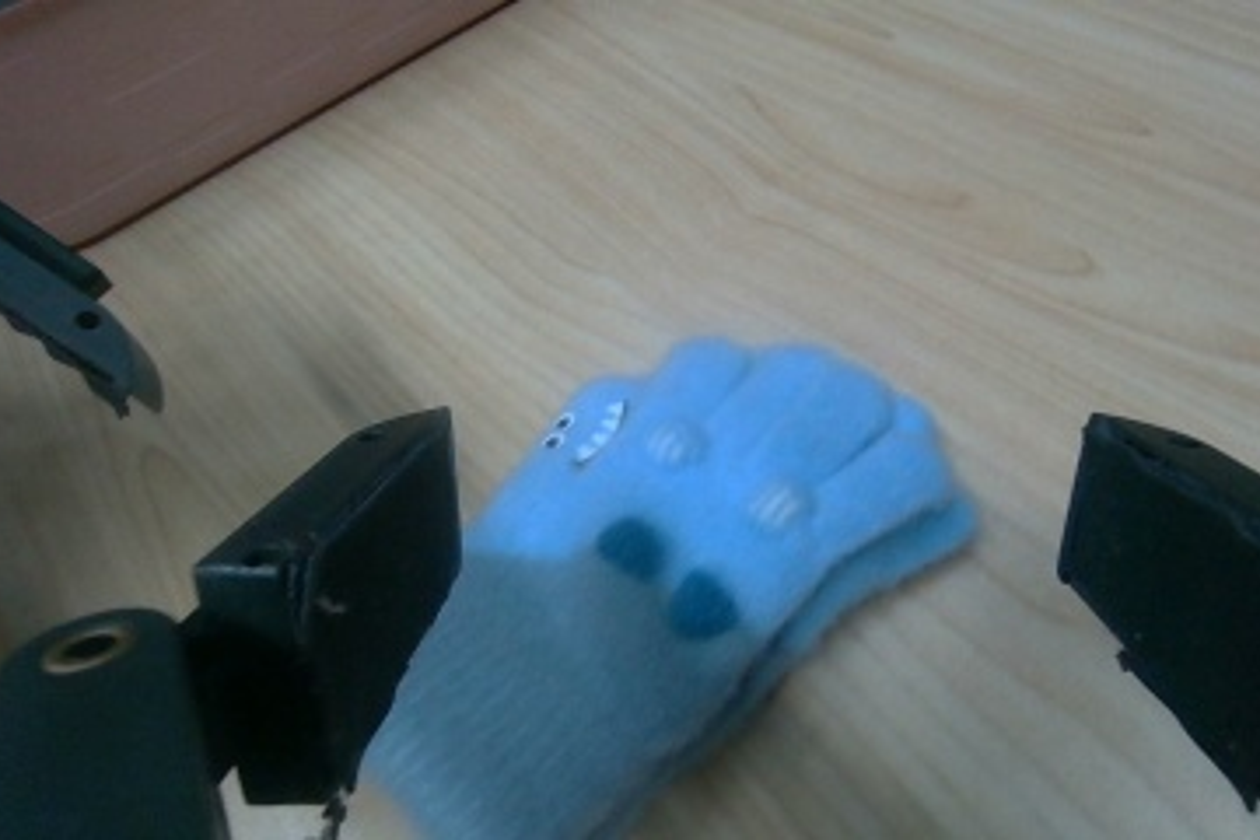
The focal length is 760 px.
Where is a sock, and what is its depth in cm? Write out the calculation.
Pixel: (726, 477)
Edges: (394, 785), (873, 381)
Size in the image = sqrt((873 - 394)**2 + (785 - 381)**2) = 627 px
Actual size ~ 12.8 cm
Depth = focal length * actual size / size in the image = 760 * 12.8 / 627 = 15.5 cm
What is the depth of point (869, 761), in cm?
15.1
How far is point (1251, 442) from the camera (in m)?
0.178
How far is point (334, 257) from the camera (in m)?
0.252
